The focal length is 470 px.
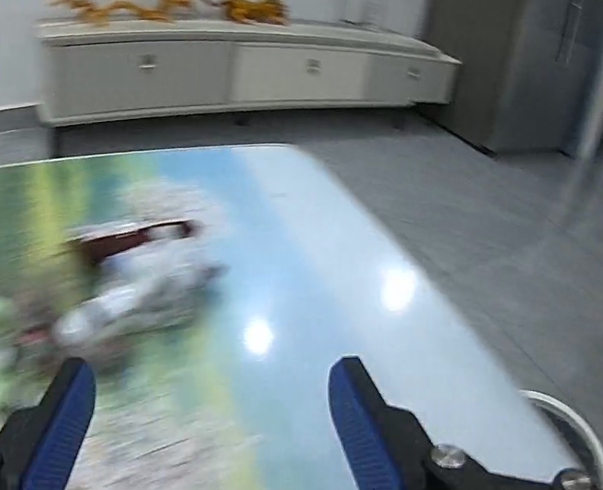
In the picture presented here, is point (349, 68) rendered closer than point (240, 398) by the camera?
No

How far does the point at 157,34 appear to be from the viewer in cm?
128.8

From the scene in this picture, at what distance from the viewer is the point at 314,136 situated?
184.4 cm

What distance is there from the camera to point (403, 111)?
2339 mm

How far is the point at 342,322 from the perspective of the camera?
0.331 m

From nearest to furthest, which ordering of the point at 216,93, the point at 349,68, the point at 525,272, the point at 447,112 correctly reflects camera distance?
the point at 525,272 → the point at 216,93 → the point at 349,68 → the point at 447,112

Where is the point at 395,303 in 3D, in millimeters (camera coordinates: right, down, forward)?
(74, 45, 360)

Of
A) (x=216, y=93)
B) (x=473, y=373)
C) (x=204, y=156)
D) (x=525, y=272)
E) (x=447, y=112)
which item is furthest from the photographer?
(x=447, y=112)

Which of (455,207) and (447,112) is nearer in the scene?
(455,207)

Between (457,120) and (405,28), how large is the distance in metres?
0.532

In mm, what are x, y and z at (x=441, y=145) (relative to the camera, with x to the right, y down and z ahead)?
(665, -451, 2080)

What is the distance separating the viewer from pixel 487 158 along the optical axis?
2.105 metres

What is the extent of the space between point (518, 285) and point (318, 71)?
1049mm

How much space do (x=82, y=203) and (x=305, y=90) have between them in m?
1.467

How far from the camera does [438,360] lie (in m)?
0.319

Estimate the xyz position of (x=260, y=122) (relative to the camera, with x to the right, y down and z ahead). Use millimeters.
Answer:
(-159, -495, 1844)

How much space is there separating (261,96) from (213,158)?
4.044 feet

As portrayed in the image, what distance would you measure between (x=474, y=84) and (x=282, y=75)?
3.328 ft

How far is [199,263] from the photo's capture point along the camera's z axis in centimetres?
30.2

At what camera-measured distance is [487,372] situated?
1.041ft

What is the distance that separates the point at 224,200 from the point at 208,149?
10.5 cm

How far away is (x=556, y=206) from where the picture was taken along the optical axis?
1.860 m

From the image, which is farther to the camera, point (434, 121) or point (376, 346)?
point (434, 121)
